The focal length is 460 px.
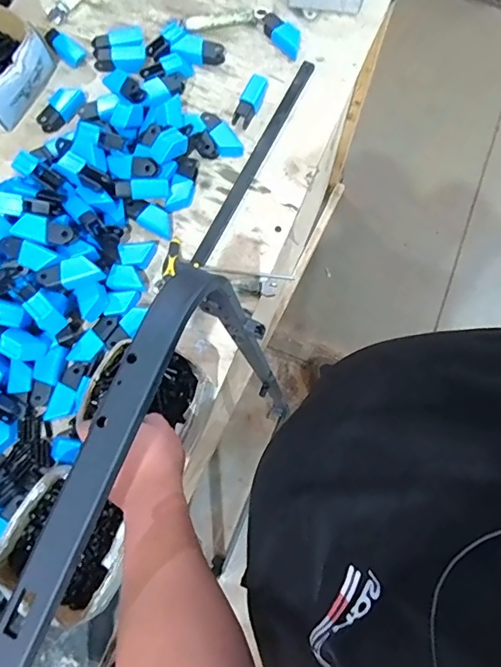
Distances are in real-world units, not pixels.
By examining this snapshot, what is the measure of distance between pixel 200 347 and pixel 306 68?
1.649 ft

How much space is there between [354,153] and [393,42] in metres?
0.548

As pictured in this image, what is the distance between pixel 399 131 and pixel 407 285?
590 millimetres

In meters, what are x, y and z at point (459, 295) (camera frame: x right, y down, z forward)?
(0.660, -0.120, 1.460)

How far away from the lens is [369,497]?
0.273 metres

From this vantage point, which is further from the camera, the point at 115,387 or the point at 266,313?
the point at 266,313

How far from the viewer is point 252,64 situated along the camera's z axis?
30.53 inches

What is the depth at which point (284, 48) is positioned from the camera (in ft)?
2.522

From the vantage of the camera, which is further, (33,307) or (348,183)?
(348,183)

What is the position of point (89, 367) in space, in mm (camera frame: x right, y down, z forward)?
(-220, 47, 633)

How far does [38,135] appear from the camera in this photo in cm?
76.0

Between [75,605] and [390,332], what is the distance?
1.127m

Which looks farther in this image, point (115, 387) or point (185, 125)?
point (185, 125)

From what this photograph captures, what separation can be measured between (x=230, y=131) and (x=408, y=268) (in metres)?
0.929

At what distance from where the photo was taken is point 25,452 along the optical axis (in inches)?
24.62

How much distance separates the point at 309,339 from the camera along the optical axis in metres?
1.400

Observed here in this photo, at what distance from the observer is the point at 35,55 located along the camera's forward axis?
72.1 centimetres

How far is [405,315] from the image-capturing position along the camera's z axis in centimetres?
144.0

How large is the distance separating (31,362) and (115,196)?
262mm

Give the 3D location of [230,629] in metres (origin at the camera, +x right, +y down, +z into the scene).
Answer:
(-0.016, 0.234, 0.365)

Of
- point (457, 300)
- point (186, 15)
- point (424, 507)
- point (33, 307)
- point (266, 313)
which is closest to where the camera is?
point (424, 507)

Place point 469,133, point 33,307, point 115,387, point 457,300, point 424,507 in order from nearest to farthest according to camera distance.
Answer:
point 424,507, point 115,387, point 33,307, point 457,300, point 469,133

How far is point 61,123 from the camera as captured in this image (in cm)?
74.4
